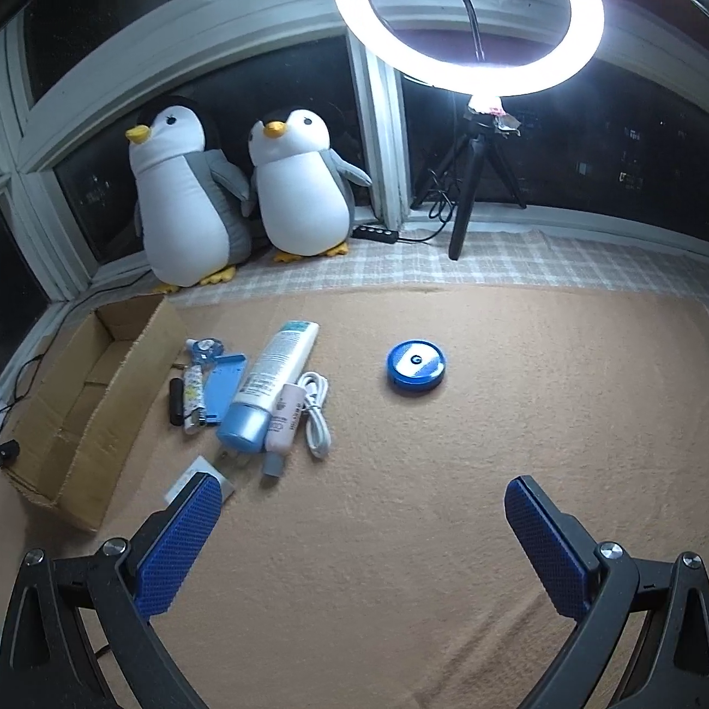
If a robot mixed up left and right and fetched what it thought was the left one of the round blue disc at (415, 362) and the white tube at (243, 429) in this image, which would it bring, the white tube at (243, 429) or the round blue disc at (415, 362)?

The round blue disc.

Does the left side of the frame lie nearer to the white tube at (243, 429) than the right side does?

Yes.

